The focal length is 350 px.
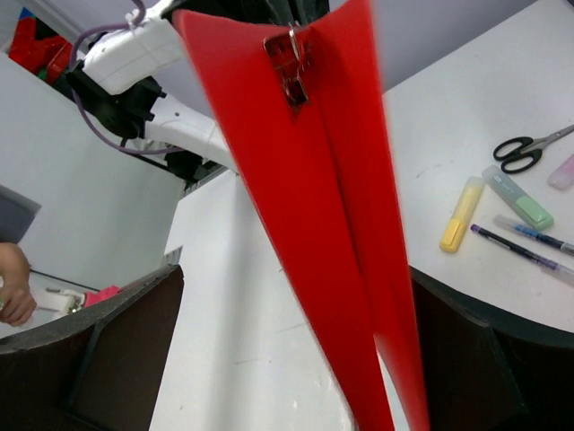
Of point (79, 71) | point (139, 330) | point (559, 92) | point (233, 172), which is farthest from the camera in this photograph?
point (233, 172)

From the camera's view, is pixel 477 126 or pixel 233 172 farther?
pixel 233 172

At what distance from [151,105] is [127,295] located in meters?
0.481

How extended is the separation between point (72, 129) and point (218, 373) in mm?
2511

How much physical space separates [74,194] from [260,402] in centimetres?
235.4

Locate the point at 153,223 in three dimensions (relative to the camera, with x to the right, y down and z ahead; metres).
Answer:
(-1.093, 0.041, 2.792)

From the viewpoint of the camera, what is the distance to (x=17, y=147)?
2187mm

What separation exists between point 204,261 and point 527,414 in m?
0.861

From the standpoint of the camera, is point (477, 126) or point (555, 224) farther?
point (477, 126)

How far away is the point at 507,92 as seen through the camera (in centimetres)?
55.4

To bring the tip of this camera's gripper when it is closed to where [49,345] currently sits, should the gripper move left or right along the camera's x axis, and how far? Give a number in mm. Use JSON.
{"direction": "left", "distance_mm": 46}

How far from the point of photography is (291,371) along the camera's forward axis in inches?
21.68

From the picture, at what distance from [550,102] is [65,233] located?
8.373ft

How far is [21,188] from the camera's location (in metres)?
2.135

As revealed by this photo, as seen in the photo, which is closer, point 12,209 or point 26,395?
point 26,395

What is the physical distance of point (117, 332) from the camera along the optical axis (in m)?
0.093

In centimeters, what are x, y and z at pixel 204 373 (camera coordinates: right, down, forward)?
(-16.7, 29.9, 67.7)

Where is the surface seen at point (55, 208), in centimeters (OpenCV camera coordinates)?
(-152.3, -5.9, 224.9)

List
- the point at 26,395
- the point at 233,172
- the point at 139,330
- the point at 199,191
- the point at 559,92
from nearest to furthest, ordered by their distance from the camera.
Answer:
the point at 26,395
the point at 139,330
the point at 559,92
the point at 233,172
the point at 199,191

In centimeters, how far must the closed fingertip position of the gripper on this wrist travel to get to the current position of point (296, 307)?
48.1

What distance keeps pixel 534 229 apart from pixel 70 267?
2.486 m

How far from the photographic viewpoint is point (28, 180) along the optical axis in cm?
217.7

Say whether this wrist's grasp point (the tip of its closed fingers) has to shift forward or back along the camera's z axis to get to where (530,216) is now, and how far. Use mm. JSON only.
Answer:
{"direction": "forward", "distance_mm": 275}

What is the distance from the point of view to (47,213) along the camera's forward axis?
86.98 inches

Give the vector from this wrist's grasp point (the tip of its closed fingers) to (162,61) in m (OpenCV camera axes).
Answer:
(-0.154, -0.213, 0.277)

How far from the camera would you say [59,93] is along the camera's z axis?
2508 mm

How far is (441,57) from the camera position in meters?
0.730
